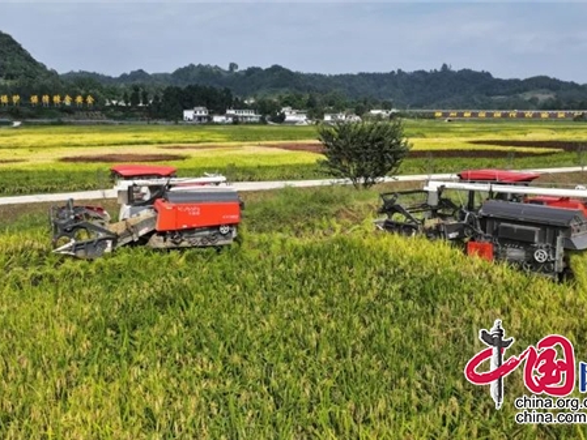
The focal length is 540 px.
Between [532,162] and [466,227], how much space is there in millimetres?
28460

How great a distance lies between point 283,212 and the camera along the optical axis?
17704 millimetres

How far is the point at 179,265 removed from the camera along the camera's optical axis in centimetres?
1051

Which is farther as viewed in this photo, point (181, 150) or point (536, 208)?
point (181, 150)

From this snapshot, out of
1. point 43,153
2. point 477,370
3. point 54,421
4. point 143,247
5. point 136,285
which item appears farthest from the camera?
point 43,153

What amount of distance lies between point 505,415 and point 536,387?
68cm

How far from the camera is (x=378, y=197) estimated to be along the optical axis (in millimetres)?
19225

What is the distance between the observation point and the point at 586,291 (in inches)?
339

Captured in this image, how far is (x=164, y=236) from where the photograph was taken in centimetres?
1110

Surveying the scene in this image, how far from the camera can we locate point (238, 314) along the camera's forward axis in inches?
286

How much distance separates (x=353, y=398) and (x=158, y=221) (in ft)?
22.1

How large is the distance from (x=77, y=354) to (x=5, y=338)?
1.19 metres

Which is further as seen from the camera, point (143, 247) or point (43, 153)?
point (43, 153)

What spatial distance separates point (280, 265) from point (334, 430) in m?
5.19

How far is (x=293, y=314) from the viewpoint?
286 inches

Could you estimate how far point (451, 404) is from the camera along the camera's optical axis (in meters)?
5.11

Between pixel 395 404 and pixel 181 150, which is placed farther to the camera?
pixel 181 150

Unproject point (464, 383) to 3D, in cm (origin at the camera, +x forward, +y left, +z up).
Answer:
(558, -172, -164)

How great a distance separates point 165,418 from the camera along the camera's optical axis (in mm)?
4816

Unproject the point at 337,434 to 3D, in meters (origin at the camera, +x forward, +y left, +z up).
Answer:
(4.78, -0.39, -1.88)

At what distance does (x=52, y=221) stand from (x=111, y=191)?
12533mm

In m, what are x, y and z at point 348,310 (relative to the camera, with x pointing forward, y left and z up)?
(7.42, -0.74, -1.22)

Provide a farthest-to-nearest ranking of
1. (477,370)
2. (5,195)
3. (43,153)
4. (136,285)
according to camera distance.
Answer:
(43,153) > (5,195) > (136,285) > (477,370)
